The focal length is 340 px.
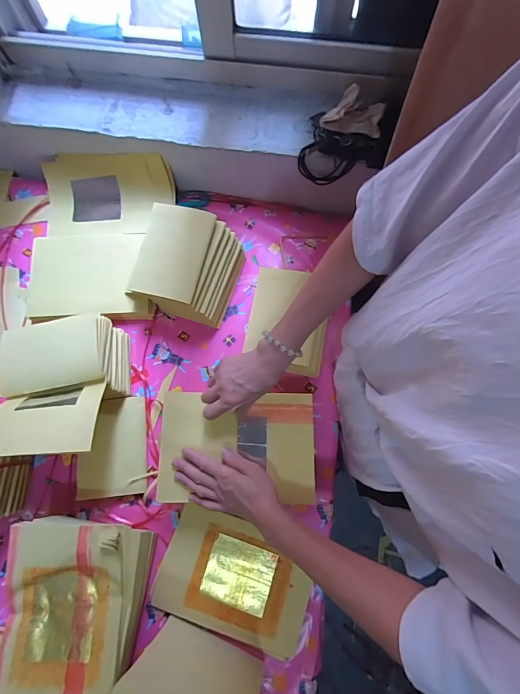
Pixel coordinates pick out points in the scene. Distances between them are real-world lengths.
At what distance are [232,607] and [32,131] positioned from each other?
2.939 ft

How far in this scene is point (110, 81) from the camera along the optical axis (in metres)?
0.629

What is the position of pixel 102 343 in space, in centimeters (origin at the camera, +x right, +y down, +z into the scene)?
(-25.6, -0.6, 55.8)

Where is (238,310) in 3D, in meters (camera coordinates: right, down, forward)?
(-0.042, -0.071, 0.668)

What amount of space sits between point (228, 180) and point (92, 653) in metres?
0.777

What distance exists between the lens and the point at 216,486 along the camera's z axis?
482 millimetres

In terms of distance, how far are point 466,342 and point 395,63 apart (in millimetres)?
520

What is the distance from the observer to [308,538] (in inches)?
15.96

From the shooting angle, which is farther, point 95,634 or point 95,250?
point 95,250

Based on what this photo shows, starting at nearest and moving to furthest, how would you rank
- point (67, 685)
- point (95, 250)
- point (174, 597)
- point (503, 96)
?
1. point (503, 96)
2. point (67, 685)
3. point (174, 597)
4. point (95, 250)

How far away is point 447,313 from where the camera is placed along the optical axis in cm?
24.6

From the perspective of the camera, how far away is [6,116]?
62.8 cm

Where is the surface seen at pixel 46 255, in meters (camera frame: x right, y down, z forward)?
(-0.416, -0.177, 0.670)

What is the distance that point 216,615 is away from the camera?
0.531 meters

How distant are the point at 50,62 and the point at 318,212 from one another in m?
0.557

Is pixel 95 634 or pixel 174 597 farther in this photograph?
pixel 174 597

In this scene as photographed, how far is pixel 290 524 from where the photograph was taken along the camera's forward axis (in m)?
0.422

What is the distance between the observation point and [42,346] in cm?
55.6

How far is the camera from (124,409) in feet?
2.019

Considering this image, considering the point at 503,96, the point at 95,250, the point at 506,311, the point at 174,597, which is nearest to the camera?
the point at 506,311

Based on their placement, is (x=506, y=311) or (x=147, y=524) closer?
(x=506, y=311)

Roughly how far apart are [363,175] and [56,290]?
60.2cm

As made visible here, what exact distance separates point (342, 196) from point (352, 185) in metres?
0.033
